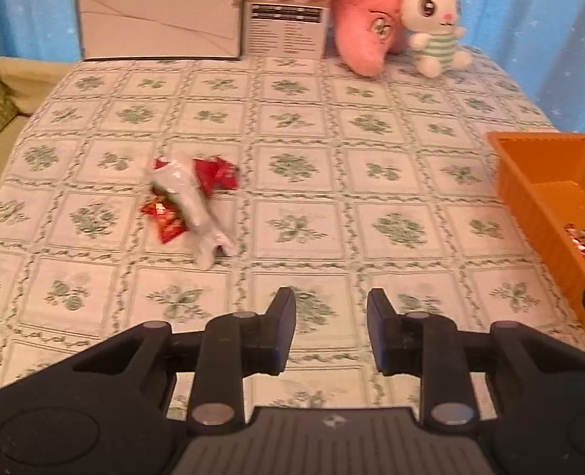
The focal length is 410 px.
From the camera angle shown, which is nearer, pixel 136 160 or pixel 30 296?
pixel 30 296

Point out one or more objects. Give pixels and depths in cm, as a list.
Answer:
- pink plush (369, 16): 58.3 cm
- small carton (290, 0): 55.4 cm
- white bunny plush (432, 22): 55.8 cm
- white box (161, 16): 54.1 cm

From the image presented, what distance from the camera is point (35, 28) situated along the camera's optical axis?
97.6cm

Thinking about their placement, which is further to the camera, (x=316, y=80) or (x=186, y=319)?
(x=316, y=80)

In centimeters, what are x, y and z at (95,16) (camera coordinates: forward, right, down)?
(52.4, -32.3, -33.6)

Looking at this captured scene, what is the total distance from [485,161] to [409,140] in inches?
4.20

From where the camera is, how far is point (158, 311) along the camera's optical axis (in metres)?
0.32

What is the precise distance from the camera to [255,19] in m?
0.58

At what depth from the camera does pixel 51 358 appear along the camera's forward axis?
0.911ft

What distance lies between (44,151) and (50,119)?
71 millimetres

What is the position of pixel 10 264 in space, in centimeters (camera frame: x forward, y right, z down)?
(32.4, -27.2, 3.3)

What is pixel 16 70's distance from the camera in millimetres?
935

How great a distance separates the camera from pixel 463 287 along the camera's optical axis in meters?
0.36

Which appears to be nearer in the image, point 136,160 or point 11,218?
point 11,218

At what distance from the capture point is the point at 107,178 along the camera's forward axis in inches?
16.23

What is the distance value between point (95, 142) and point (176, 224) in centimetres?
18.4

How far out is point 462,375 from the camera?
0.234 ft

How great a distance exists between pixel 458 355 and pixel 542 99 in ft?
3.53
